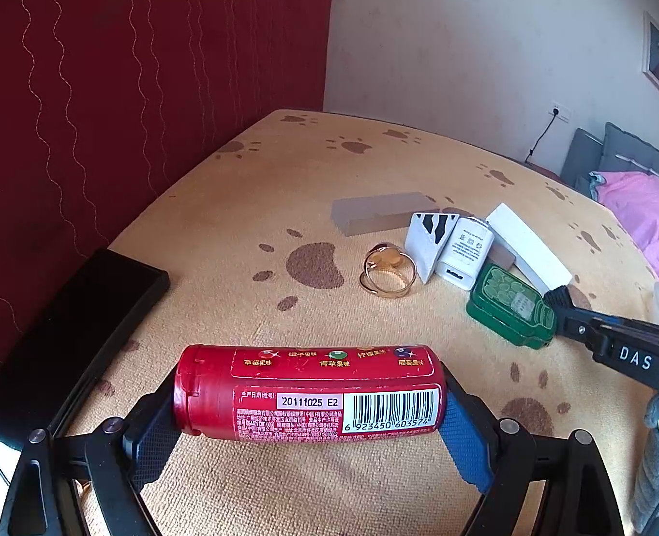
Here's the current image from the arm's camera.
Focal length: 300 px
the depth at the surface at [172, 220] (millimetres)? 209 millimetres.
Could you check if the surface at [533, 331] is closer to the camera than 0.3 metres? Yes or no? Yes.
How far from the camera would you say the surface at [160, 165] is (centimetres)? 23.9 centimetres.
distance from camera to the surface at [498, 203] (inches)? 11.9 inches.
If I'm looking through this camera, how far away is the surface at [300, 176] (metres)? 0.280 metres.
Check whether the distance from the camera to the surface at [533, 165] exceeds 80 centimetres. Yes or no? Yes.
